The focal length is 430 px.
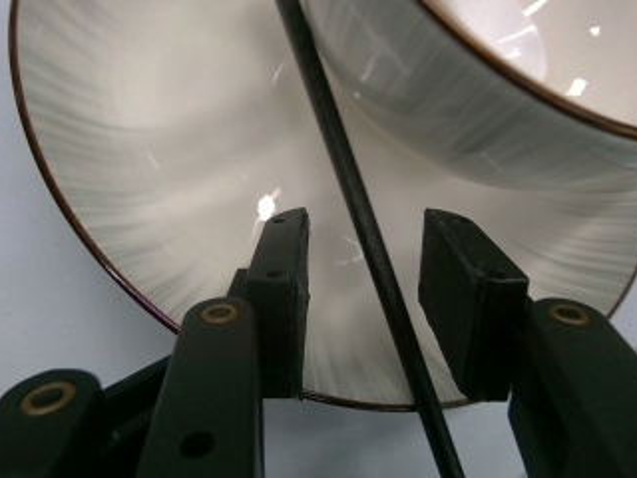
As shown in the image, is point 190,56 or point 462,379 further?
point 190,56

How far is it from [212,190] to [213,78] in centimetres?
3.7

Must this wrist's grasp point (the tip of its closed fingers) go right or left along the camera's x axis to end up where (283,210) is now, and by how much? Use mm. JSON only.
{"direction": "left", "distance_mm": 21}

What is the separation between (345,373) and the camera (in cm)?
10.0

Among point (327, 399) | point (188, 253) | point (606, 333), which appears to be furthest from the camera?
point (188, 253)

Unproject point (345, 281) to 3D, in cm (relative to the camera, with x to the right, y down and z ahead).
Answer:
(0.8, 1.2, 12.2)

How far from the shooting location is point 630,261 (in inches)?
4.78

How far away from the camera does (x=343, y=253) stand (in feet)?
0.411

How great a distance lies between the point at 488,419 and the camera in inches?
5.16

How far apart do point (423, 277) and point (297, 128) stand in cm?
6.3

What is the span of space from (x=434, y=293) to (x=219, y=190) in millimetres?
65

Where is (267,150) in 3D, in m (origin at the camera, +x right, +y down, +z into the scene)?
(-0.015, -0.026, 0.129)

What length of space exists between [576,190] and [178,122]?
12.4cm

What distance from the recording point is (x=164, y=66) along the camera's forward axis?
125mm

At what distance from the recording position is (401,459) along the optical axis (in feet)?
0.399

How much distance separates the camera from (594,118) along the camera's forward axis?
7.0cm

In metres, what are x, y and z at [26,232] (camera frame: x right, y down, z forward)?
(-0.076, -0.002, 0.112)

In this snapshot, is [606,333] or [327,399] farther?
[327,399]

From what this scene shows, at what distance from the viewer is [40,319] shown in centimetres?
10.8

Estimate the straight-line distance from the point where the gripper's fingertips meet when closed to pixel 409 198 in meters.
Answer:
0.034

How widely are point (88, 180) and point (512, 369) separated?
95 millimetres

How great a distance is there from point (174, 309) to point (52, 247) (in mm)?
48

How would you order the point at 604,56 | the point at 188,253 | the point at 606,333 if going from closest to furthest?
1. the point at 606,333
2. the point at 188,253
3. the point at 604,56

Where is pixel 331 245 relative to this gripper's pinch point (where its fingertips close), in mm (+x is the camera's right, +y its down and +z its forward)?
(-7, 0, 14)

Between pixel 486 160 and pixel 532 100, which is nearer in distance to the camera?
pixel 532 100

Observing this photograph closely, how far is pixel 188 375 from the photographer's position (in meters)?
0.058

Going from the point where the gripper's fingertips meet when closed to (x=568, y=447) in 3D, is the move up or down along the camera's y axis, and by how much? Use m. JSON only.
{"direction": "down", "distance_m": 0.025}
